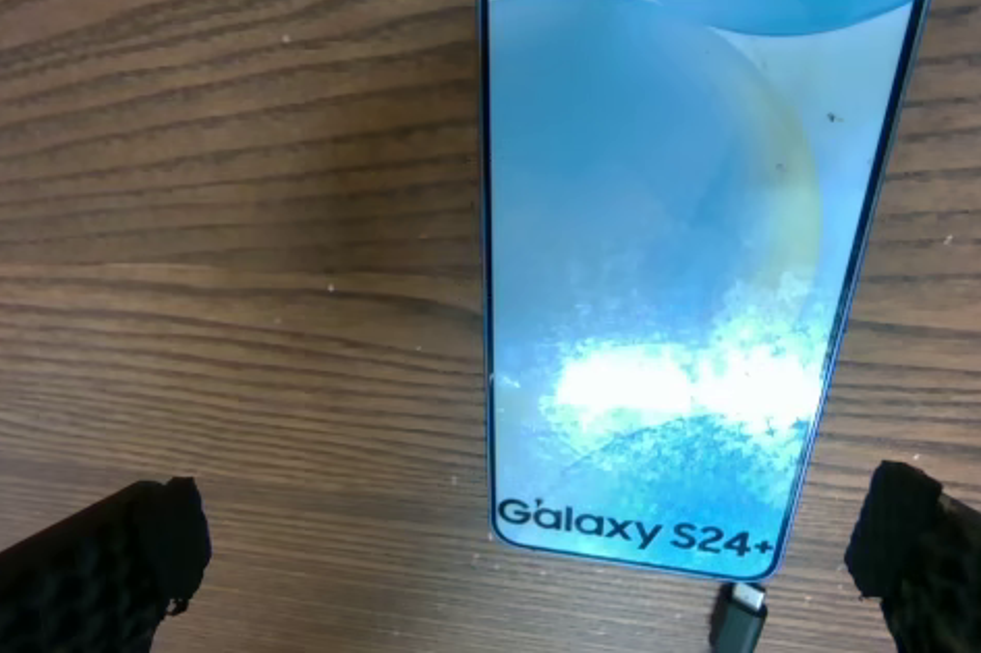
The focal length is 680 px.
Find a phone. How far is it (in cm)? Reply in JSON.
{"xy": [699, 32], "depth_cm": 11.6}
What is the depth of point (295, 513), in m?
0.21
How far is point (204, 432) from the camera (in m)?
0.20
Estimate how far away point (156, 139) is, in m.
0.16
